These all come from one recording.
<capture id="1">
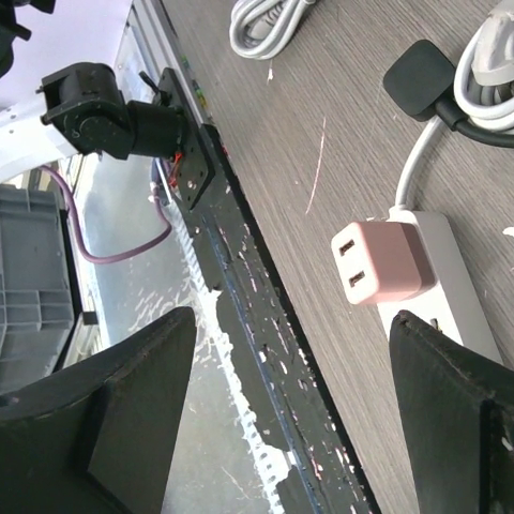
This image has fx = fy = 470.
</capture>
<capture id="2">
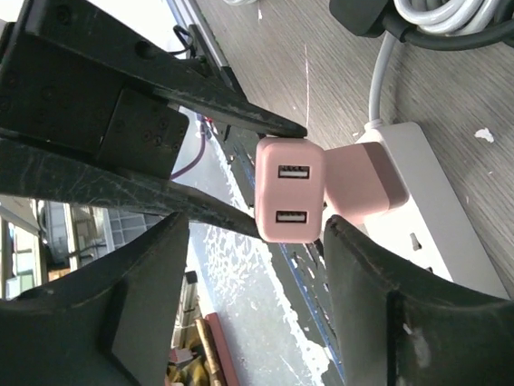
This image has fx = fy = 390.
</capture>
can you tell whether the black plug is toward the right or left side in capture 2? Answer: Right
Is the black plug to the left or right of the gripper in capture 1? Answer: Right
